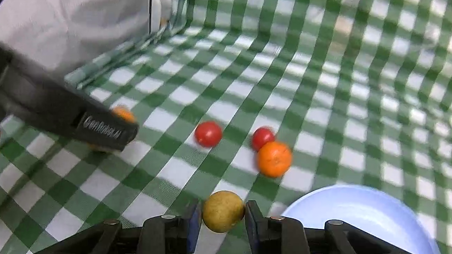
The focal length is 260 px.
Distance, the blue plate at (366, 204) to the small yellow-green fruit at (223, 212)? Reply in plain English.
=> Measured in 3D, the distance from the blue plate at (366, 204) to the small yellow-green fruit at (223, 212) is 18.9 centimetres.
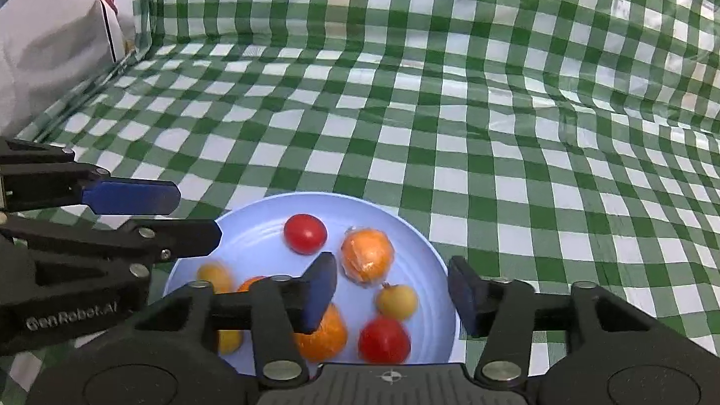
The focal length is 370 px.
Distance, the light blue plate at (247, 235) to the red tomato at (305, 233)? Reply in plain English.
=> Measured in 3D, the distance from the light blue plate at (247, 235) to the red tomato at (305, 233) is 5.1 centimetres.
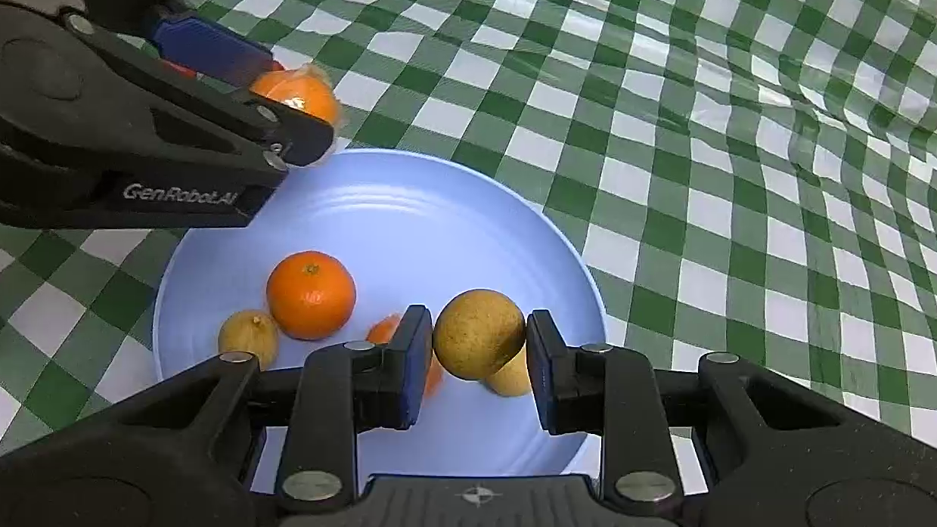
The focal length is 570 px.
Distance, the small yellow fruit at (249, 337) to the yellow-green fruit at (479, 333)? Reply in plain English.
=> Measured in 3D, the distance from the small yellow fruit at (249, 337) to the yellow-green fruit at (479, 333) is 12.3 centimetres.
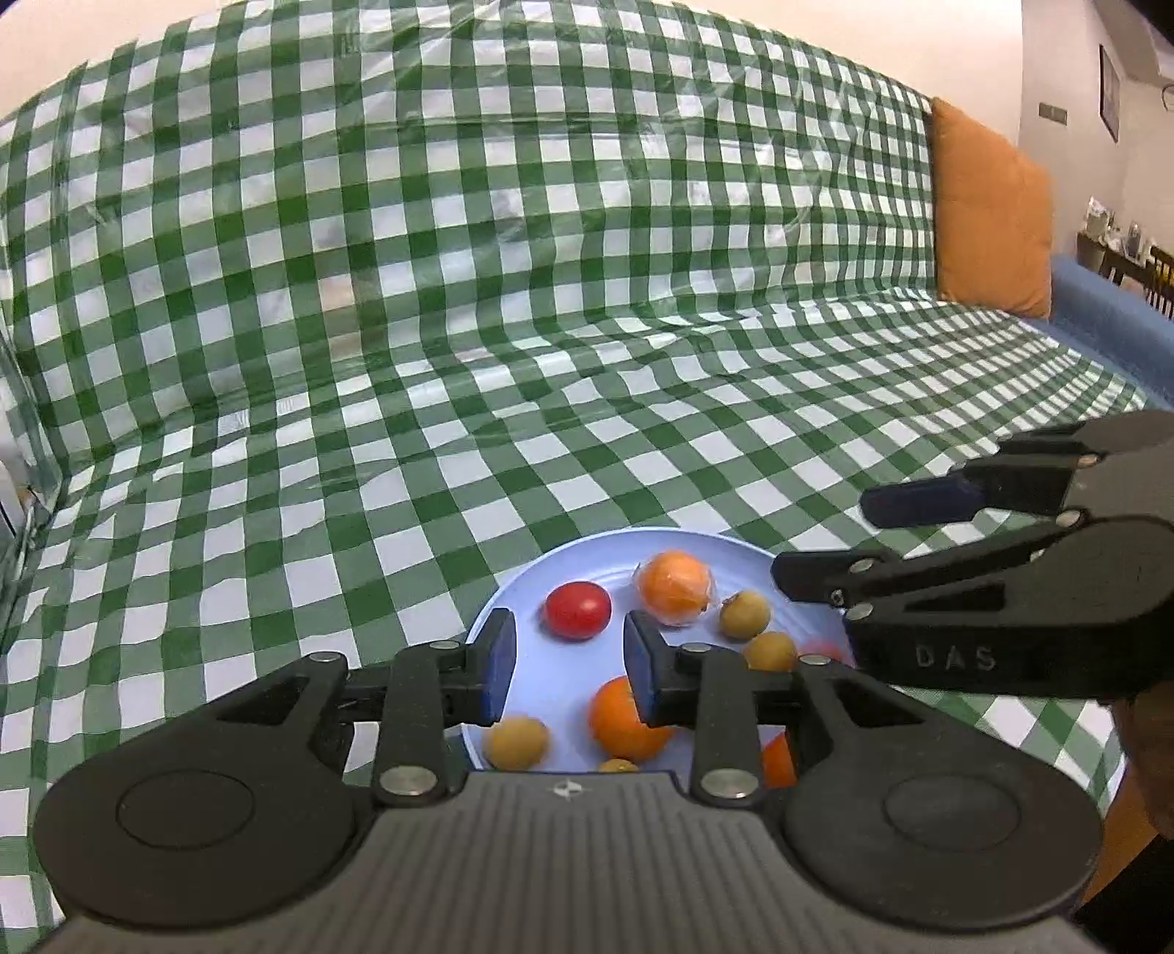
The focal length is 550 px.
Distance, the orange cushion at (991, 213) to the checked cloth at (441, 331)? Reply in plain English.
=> Measured in 3D, the distance from the orange cushion at (991, 213) to the checked cloth at (441, 331) is 104.1 centimetres.
